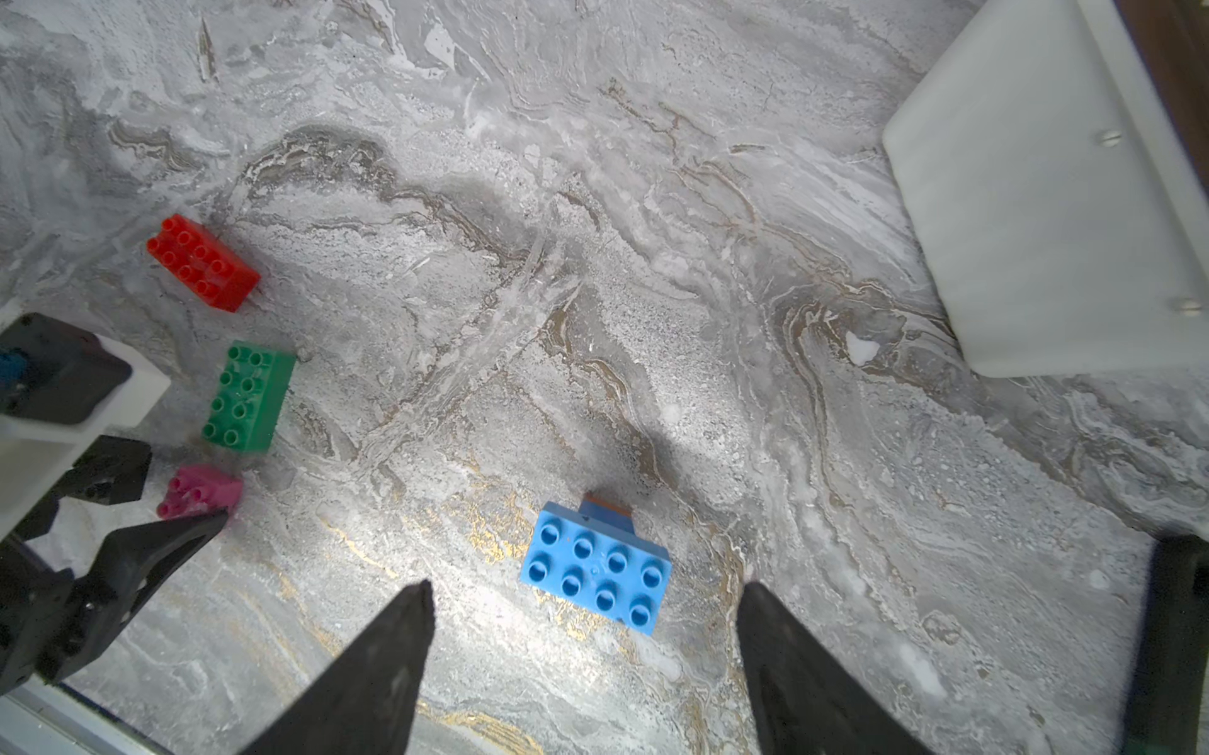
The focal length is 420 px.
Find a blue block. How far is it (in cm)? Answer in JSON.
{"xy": [589, 562], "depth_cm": 19.2}
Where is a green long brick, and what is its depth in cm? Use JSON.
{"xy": [254, 381], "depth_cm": 26.7}
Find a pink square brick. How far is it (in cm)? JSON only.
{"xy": [203, 491], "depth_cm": 25.6}
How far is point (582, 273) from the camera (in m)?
0.290
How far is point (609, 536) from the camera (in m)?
0.194
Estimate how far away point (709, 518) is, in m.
0.268
